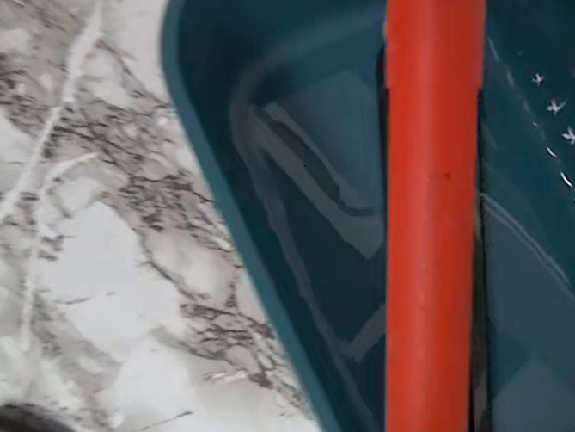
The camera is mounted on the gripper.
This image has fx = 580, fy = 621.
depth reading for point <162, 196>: 0.270 m.
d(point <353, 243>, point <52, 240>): 0.123 m.
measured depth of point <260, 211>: 0.257 m.
